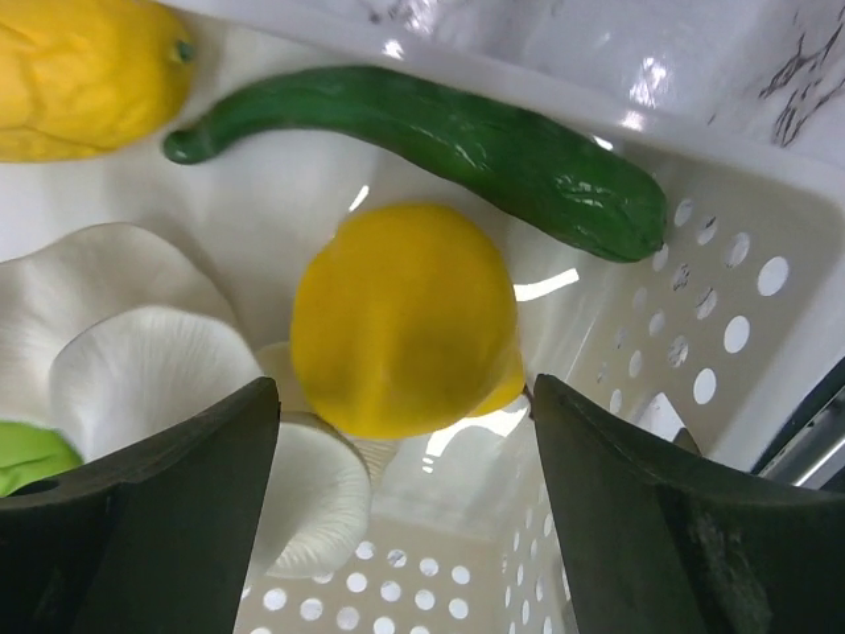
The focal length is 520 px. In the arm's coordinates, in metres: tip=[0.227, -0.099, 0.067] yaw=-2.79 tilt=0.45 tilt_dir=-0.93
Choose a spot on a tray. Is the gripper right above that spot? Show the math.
Tray: pixel (700, 330)
Where the gripper would land: (404, 388)
Gap right in the image ≈ 0.076 m
Gap up in the image ≈ 0.023 m
Image right, in the arm's axes = (cos(yaw), sin(yaw)) = (cos(-2.79), sin(-2.79)) = (-0.939, -0.344)
Image up, in the arm's axes = (-sin(yaw), cos(yaw)) = (0.344, -0.939)
Move = gap right × image right + gap up × image up = 0.076 × (-0.939, -0.344) + 0.023 × (0.344, -0.939) = (-0.063, -0.048) m
Goal = tip + move = (0.227, -0.099) + (-0.063, -0.048) = (0.164, -0.147) m
Distance to move = √((-0.063)² + (-0.048)²) = 0.079 m
Lined up (within 0.02 m)? 0.079 ≥ 0.02, so no
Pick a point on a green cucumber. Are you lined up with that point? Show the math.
Green cucumber: pixel (449, 132)
Where the gripper would land: (404, 388)
Gap right in the image ≈ 0.010 m
Gap up in the image ≈ 0.068 m
Image right, in the arm's axes = (cos(yaw), sin(yaw)) = (cos(-2.79), sin(-2.79)) = (-0.939, -0.344)
Image up, in the arm's axes = (-sin(yaw), cos(yaw)) = (0.344, -0.939)
Move = gap right × image right + gap up × image up = 0.010 × (-0.939, -0.344) + 0.068 × (0.344, -0.939) = (0.014, -0.067) m
Goal = tip + move = (0.227, -0.099) + (0.014, -0.067) = (0.241, -0.166) m
Distance to move = √(0.014² + (-0.067)²) = 0.068 m
Lined up (within 0.02 m)? 0.068 ≥ 0.02, so no
